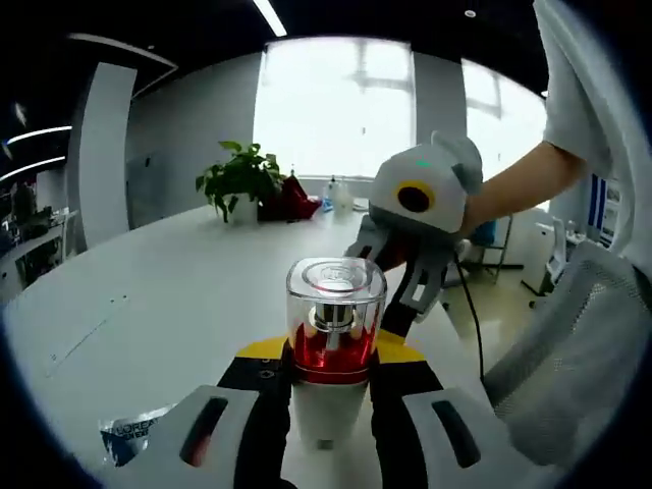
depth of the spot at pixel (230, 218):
81.6cm
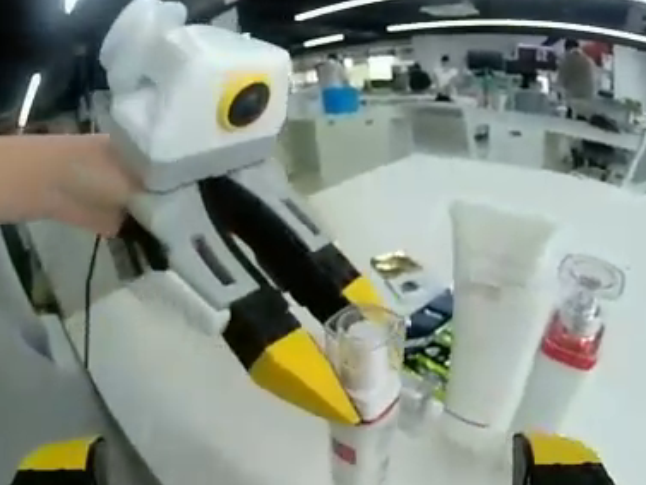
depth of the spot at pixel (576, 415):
23.7cm
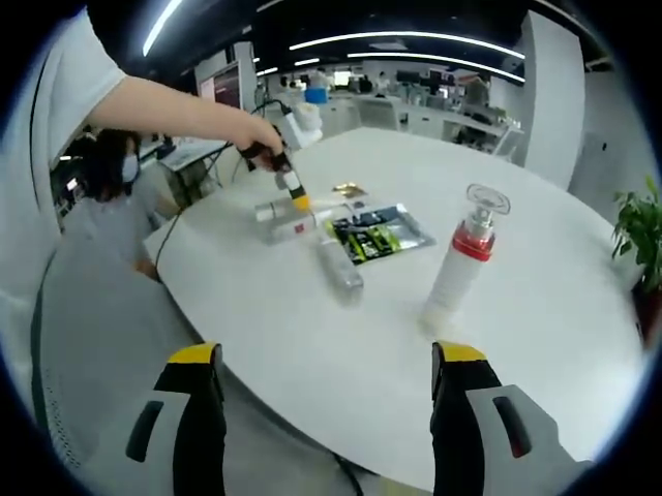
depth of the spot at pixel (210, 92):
56.4cm
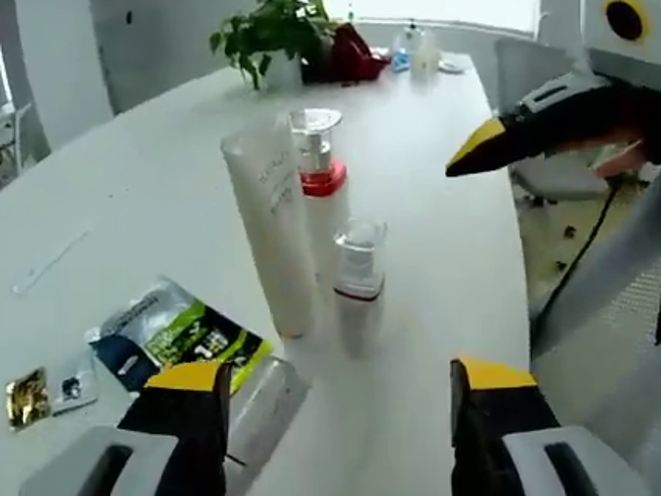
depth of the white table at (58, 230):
40.7cm
